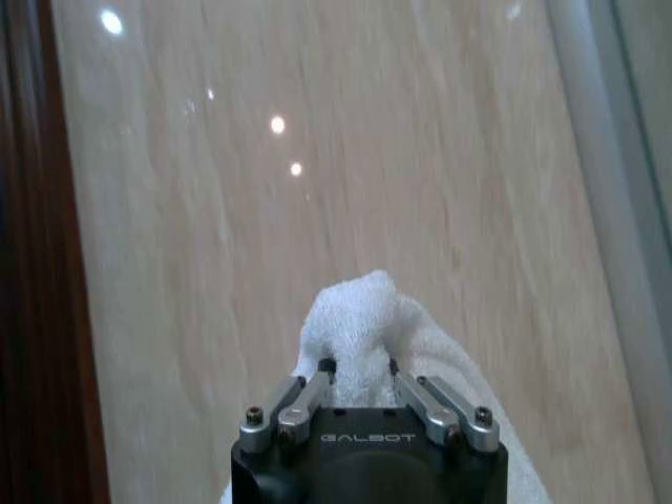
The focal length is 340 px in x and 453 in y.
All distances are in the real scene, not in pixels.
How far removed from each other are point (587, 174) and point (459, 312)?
0.513 feet

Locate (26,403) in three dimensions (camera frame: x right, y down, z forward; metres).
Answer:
(-0.262, 0.092, 0.279)

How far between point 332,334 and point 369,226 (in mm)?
140

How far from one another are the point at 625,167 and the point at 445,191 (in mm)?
152

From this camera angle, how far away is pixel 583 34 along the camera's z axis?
12.21 inches

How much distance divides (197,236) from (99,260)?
9.8 centimetres

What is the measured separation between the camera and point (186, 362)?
0.315m

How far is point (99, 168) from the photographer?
32.9cm

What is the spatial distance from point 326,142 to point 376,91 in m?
0.062

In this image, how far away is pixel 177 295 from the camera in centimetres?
32.0

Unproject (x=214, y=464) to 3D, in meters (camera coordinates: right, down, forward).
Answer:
(-0.116, 0.144, 0.309)

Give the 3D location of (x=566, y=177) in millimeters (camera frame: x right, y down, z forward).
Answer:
(216, -56, 321)

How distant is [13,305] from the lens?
0.287 m

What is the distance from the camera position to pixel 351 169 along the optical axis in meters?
0.325

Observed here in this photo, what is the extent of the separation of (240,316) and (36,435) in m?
0.179

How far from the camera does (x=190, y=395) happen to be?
12.32 inches

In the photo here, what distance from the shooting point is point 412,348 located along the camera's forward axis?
20.8cm

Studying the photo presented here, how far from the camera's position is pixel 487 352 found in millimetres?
311
